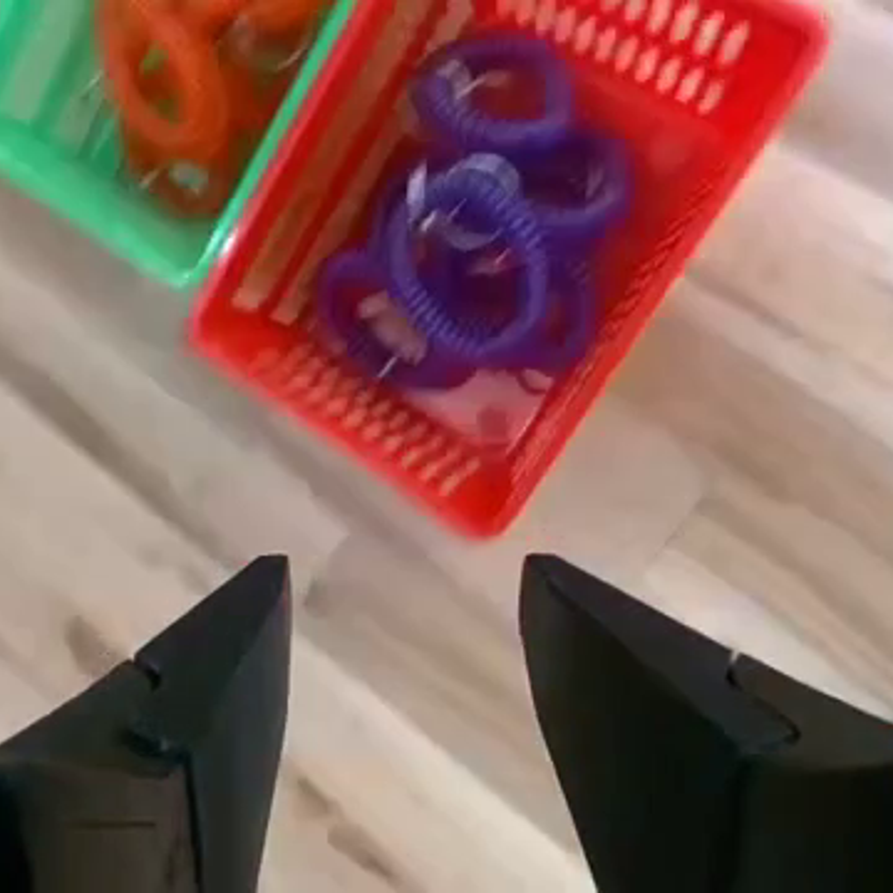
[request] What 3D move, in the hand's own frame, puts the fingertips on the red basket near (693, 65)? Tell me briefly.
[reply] The red basket near (693, 65) is 9 centimetres right, 8 centimetres up and 15 centimetres forward.
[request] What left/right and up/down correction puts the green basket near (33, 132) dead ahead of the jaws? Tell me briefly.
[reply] Slide 12 centimetres left and 6 centimetres up.
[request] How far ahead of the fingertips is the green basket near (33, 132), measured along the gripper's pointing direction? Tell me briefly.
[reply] 21 centimetres in the pointing direction.
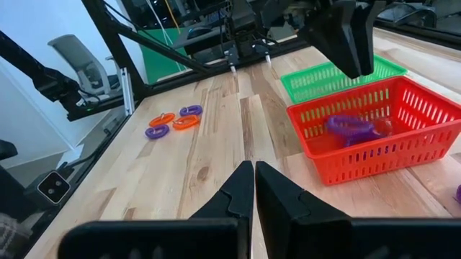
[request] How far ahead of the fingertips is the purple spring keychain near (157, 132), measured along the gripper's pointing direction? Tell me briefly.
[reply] 39 centimetres in the pointing direction.
